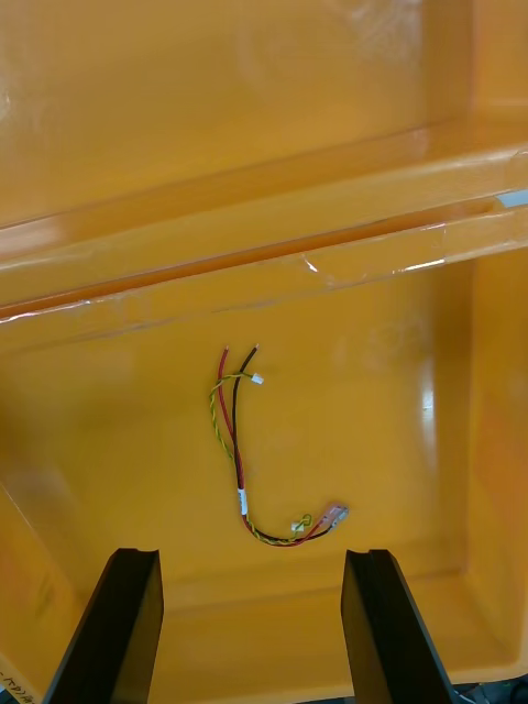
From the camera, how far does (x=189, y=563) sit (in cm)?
31.7

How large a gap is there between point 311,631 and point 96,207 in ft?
1.057

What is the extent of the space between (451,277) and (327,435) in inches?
4.48

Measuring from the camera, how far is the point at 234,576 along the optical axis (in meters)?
0.325

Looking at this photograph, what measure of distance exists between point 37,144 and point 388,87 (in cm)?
15.2

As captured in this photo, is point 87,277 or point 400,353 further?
point 400,353

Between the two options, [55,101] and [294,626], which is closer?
[55,101]

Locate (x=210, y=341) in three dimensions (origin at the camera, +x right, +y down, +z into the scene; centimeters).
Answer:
(-2.4, -0.5, 23.3)

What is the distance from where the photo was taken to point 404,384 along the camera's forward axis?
0.249 metres

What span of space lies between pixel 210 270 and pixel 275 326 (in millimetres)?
86

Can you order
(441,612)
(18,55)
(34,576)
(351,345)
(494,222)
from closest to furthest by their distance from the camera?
(494,222), (18,55), (351,345), (34,576), (441,612)

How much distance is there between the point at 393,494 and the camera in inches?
11.40

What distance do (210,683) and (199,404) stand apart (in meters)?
0.219

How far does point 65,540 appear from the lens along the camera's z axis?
0.304m

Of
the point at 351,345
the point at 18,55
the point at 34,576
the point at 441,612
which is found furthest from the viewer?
the point at 441,612

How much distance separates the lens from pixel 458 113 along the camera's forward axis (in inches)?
7.25

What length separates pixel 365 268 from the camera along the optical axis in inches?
5.81

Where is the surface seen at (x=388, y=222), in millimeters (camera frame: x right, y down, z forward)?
(44, -42, 142)

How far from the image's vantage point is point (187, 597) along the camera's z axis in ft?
1.106

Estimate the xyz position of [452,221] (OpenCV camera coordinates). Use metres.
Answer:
(0.064, -0.042, 0.140)

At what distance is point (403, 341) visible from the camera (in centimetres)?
23.6

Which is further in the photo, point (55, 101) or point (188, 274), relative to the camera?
point (55, 101)

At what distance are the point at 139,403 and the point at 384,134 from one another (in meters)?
0.186
